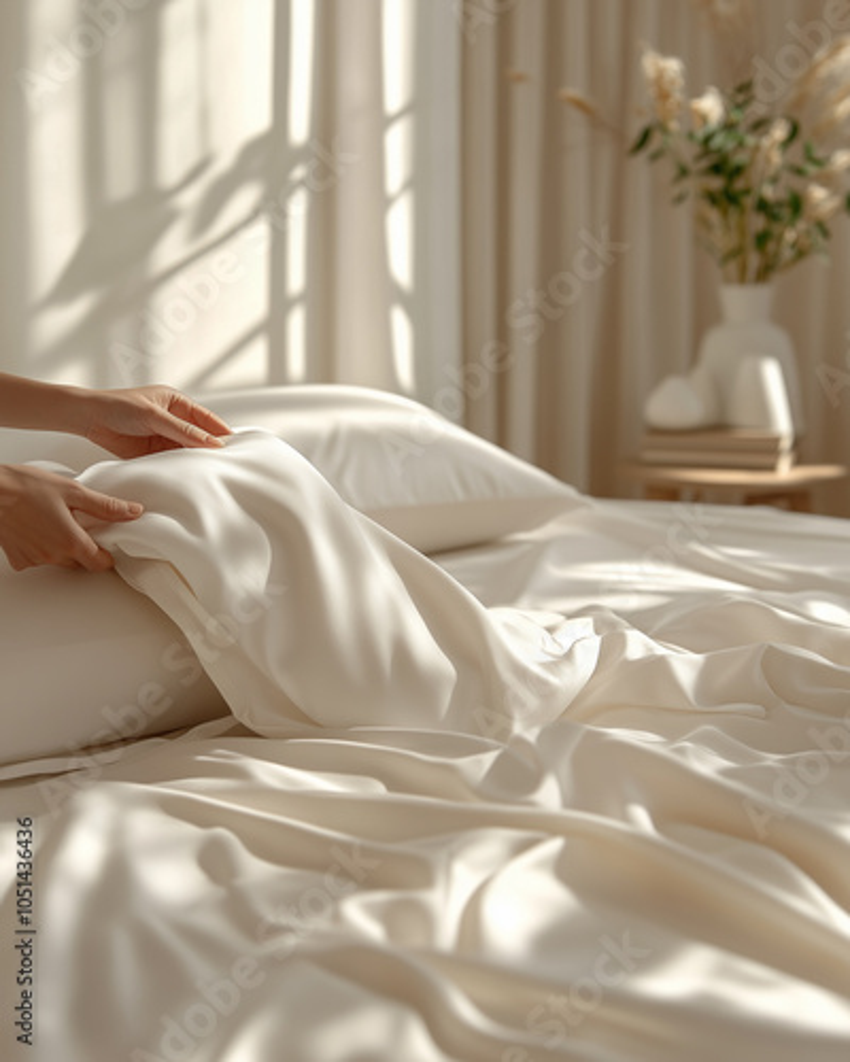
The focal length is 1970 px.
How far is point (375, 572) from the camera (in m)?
1.98
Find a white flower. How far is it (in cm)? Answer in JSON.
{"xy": [664, 86], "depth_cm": 352.4}
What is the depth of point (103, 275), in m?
2.75
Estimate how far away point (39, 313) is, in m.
2.66
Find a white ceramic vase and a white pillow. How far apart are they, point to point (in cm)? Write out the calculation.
White ceramic vase: at (749, 366), depth ~ 355.9 cm
White pillow: at (402, 461), depth ~ 253.7 cm
Difference across the image ~ 64.7 cm
Depth difference = 355.9 - 253.7 = 102.2 cm
Total distance = sqrt(difference across the image**2 + depth difference**2) = sqrt(64.7**2 + 102.2**2) = 121.0 cm
